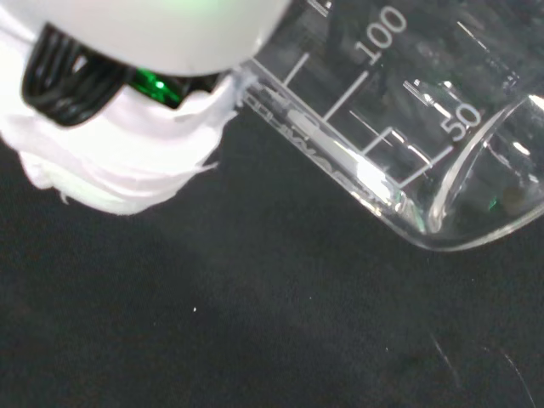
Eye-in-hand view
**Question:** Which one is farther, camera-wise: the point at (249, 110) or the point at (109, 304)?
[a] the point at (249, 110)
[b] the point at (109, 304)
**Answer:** [a]

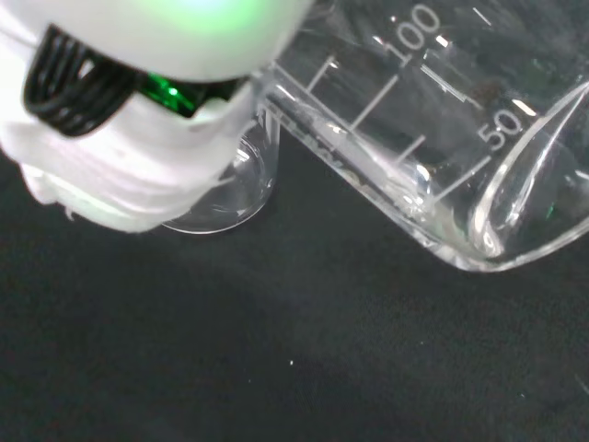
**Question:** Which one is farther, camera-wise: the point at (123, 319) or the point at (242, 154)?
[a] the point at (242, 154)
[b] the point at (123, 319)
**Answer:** [a]

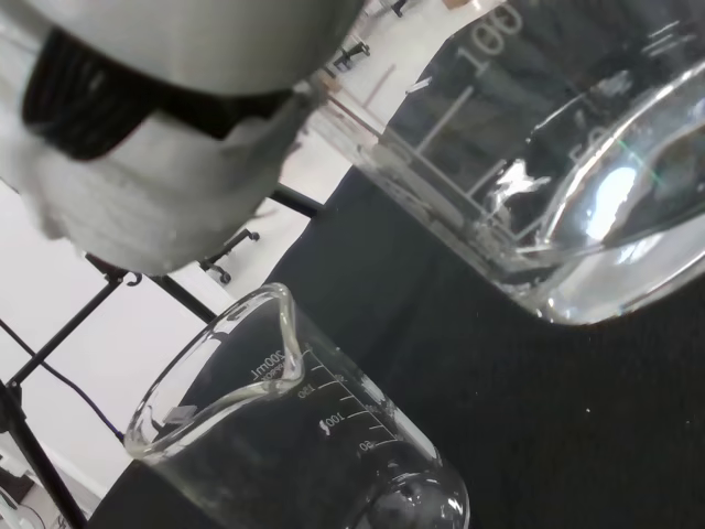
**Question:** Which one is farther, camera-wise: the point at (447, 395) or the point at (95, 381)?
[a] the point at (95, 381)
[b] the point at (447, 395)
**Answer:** [a]

